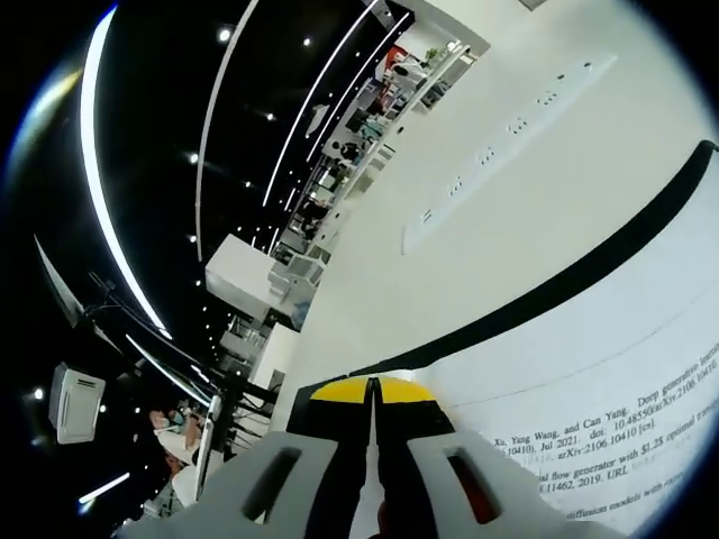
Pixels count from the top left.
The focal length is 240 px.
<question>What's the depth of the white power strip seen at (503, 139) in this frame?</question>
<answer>151 mm</answer>
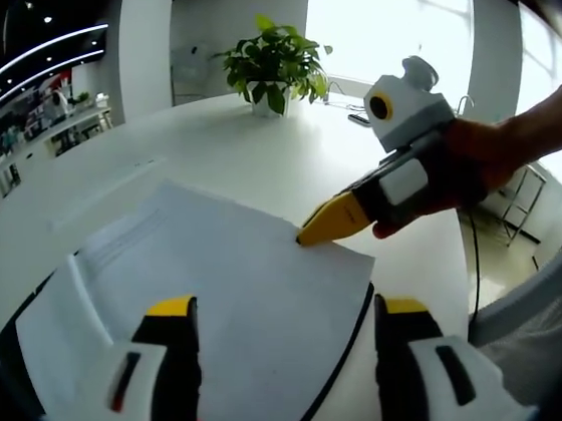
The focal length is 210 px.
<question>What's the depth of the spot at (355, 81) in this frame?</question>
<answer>1766 mm</answer>
